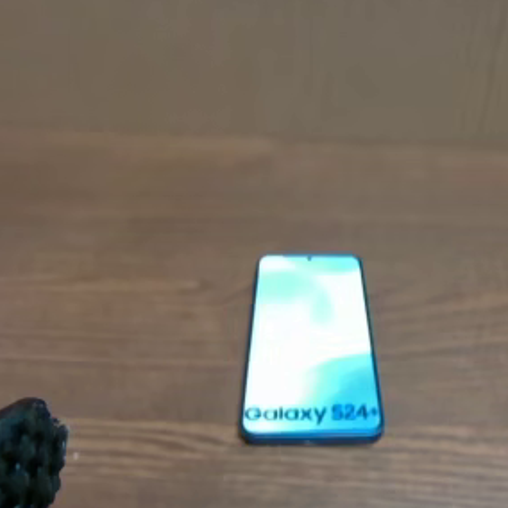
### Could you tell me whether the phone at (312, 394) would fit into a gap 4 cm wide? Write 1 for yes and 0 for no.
0

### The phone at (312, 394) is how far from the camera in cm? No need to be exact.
~31 cm.

